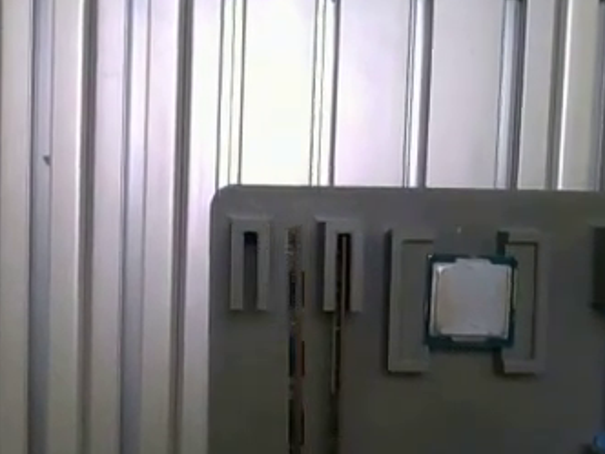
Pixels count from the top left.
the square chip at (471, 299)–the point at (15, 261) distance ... 19 centimeters
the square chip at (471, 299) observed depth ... 29 centimeters
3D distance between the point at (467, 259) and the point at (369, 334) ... 5 centimeters
